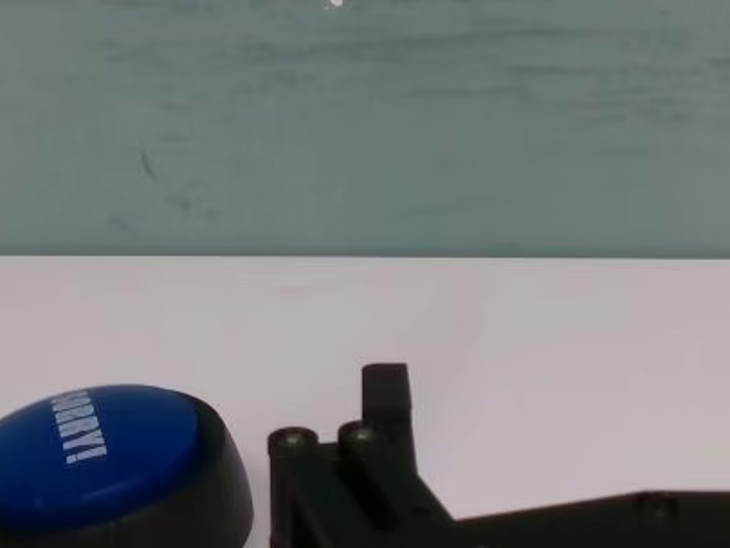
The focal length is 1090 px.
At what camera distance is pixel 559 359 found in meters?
0.402

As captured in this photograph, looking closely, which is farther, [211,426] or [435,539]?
[211,426]

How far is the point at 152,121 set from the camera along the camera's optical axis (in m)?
0.527

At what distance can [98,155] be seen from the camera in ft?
1.778

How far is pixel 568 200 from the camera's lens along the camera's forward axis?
487mm

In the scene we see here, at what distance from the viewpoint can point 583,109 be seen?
0.469m

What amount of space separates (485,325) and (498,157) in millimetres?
90

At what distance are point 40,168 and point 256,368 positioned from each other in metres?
0.205

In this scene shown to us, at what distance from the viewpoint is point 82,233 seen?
1.844 ft

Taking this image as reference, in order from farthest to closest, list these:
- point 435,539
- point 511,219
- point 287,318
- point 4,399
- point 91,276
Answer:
point 91,276 > point 511,219 > point 287,318 > point 4,399 > point 435,539

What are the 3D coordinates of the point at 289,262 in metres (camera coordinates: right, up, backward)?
(-0.036, 0.006, -0.523)

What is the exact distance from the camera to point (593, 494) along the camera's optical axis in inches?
12.58

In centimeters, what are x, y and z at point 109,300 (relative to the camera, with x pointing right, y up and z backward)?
(-11.7, -1.2, -50.0)

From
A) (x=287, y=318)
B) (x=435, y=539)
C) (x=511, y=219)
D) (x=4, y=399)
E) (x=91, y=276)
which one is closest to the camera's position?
(x=435, y=539)

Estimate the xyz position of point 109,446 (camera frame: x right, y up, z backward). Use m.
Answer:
(-0.069, -0.046, -0.297)

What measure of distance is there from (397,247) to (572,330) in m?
0.121

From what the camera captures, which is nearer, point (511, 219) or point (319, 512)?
point (319, 512)

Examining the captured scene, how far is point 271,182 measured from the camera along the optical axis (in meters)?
0.522

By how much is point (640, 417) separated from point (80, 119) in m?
0.317

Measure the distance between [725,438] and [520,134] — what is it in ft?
0.606

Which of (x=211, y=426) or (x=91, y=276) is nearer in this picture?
(x=211, y=426)

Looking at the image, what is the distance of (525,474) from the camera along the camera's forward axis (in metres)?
0.332

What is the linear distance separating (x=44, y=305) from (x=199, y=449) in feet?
0.750
